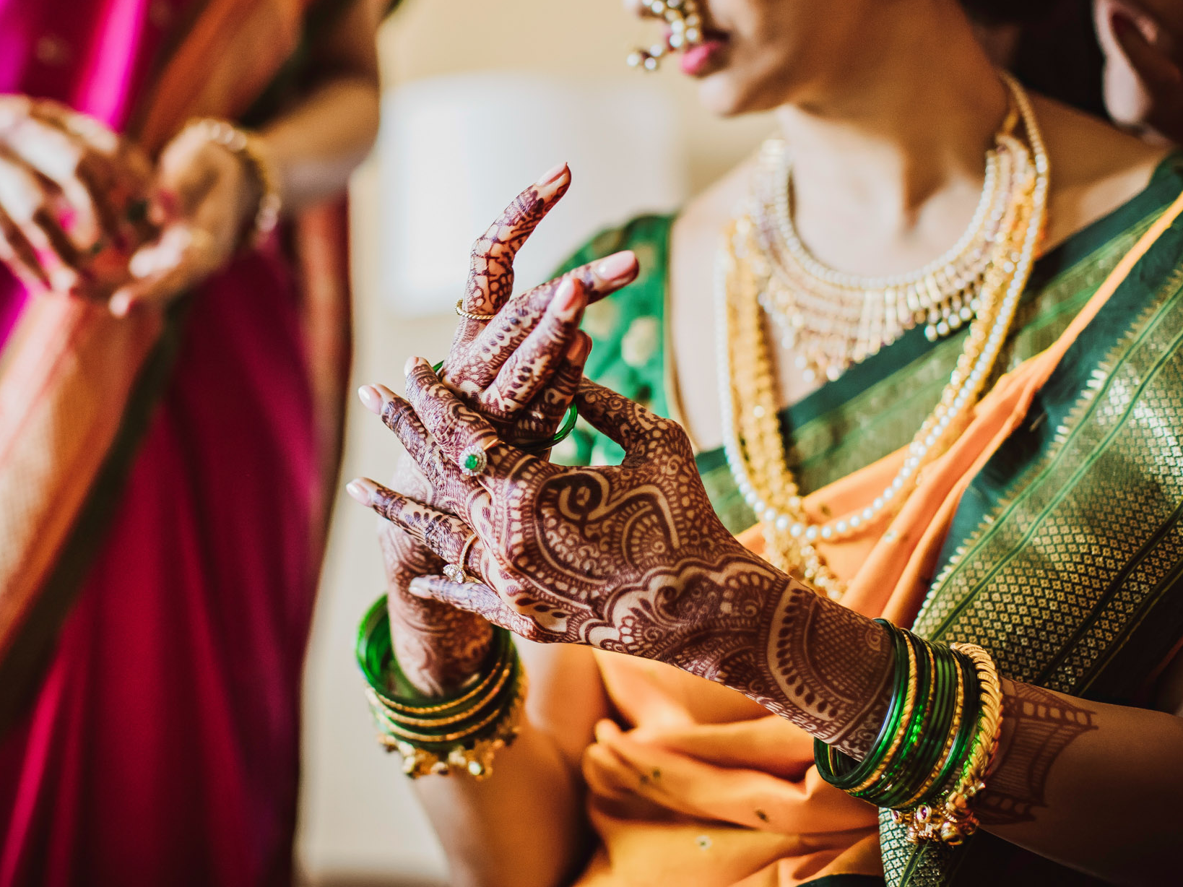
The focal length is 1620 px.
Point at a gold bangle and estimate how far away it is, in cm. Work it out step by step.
Position in the image: (975, 767)
Edge pixels: (939, 841), (995, 661)
Apparent size = sqrt((995 - 939)**2 + (841 - 661)**2) = 189 px
True size ~ 7.0 cm
Depth = focal length * true size / apparent size = 1620 * 7.0 / 189 = 60.0 cm
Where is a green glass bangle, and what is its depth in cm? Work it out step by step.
Position in the image: (906, 730)
Edge pixels: (875, 802), (929, 650)
Apparent size = sqrt((929 - 875)**2 + (802 - 650)**2) = 161 px
True size ~ 5.9 cm
Depth = focal length * true size / apparent size = 1620 * 5.9 / 161 = 59.4 cm
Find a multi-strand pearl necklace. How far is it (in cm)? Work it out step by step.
Position in the image: (940, 421)
Edge pixels: (749, 505), (1043, 145)
Apparent size = sqrt((1043 - 749)**2 + (505 - 145)**2) = 465 px
True size ~ 21.5 cm
Depth = focal length * true size / apparent size = 1620 * 21.5 / 465 = 74.9 cm
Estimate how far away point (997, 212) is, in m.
0.763
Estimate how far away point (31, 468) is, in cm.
83.5
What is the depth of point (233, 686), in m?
0.899
